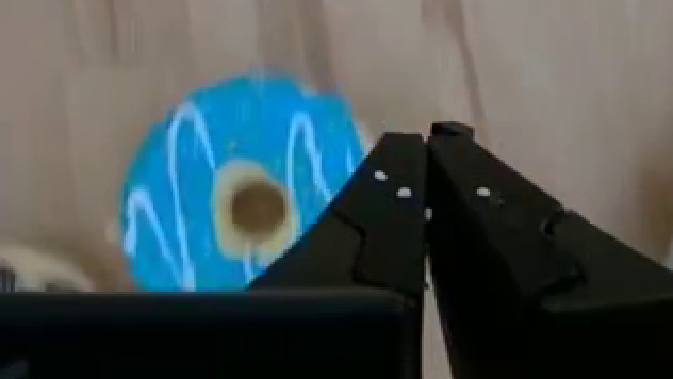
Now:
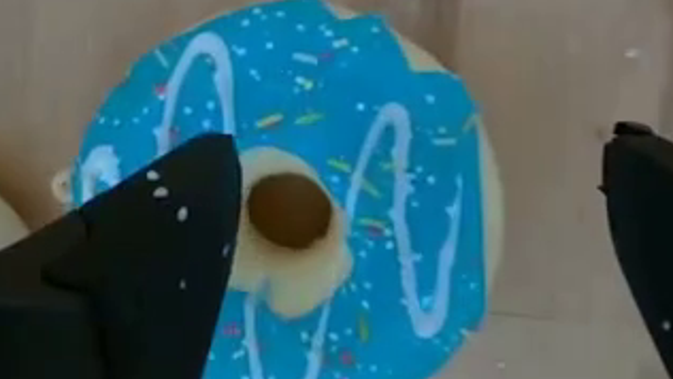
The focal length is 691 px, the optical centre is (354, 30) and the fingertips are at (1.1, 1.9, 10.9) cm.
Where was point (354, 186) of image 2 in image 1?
[289, 170]
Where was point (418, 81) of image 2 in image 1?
[311, 102]
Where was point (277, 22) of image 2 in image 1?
[225, 88]
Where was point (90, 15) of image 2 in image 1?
[105, 128]
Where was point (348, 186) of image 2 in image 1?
[285, 171]
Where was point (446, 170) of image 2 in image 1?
[339, 143]
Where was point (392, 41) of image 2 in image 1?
[292, 83]
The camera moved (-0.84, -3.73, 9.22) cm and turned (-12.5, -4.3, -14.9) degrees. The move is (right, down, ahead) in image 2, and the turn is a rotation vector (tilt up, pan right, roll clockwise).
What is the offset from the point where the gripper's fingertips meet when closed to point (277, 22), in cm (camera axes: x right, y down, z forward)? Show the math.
Same point in image 1: (225, 88)
Lens distortion: small
Corrected for the turn = (225, 88) rotated by (12.5, 4.3, 14.9) degrees = (286, -90)
Shift in y = -90 - 22 = -112 px
Pixels from centre = -90 - 30 = -120 px
Depth = (focal length * move down - pixels from centre * move ahead) / shift = (691 * (-3.73) - (-120) * 9.22) / (-112) = (-2577.43 - (-1106.4)) / (-112) = -1471.03 / (-112) = 13.1 cm
Right of the camera = (x - centre x) * depth / focal length = (277 - 354) * 13.1 / 691 = -1.5 cm
Down from the camera = (y - centre y) * depth / focal length = (22 - 30) * 13.1 / 691 = -0.2 cm
Offset = (right, down, depth) - fingertips = (-1.5, -0.2, 13.1) - (1.1, 1.9, 10.9) = (-2.6, -2.1, 2.2) cm
If I closed now, would that point be between the fingertips? no
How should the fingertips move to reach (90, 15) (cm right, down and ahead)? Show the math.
Same point in image 1: (105, 128)
Lens distortion: small
Corrected for the turn = (105, 128) rotated by (12.5, 4.3, 14.9) degrees = (164, -82)
Shift in y = -82 - 15 = -97 px
Pixels from centre = -82 - 30 = -112 px
Depth = (focal length * move down - pixels from centre * move ahead) / shift = (691 * (-3.73) - (-112) * 9.22) / (-97) = (-2577.43 - (-1032.64)) / (-97) = -1544.79 / (-97) = 15.9 cm
Right of the camera = (x - centre x) * depth / focal length = (90 - 354) * 15.9 / 691 = -6.1 cm
Down from the camera = (y - centre y) * depth / focal length = (15 - 30) * 15.9 / 691 = -0.3 cm
Offset = (right, down, depth) - fingertips = (-6.1, -0.3, 15.9) - (1.1, 1.9, 10.9) = (-7.2, -2.2, 5.0) cm
If I closed now, would that point be between the fingertips? no
